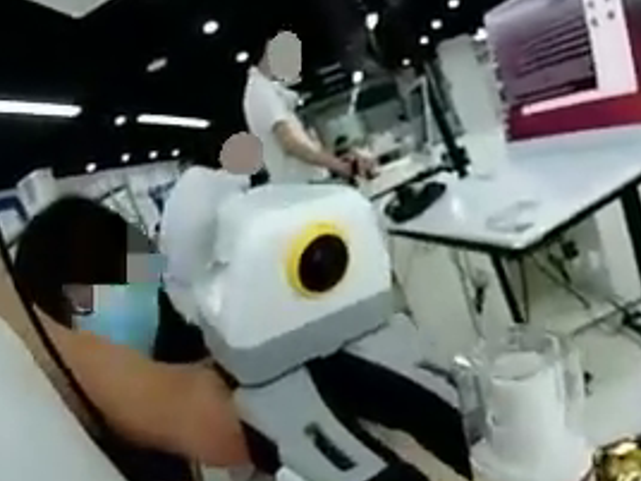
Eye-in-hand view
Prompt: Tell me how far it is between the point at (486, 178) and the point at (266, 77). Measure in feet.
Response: roughly 6.0 ft

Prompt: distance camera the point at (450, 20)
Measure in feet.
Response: roughly 16.3 ft

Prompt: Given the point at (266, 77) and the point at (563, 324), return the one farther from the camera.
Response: the point at (266, 77)

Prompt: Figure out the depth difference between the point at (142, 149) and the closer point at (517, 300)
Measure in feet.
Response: roughly 12.3 ft

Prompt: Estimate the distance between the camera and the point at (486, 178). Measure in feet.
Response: roughly 2.1 ft

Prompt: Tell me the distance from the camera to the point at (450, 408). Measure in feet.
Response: roughly 0.6 ft

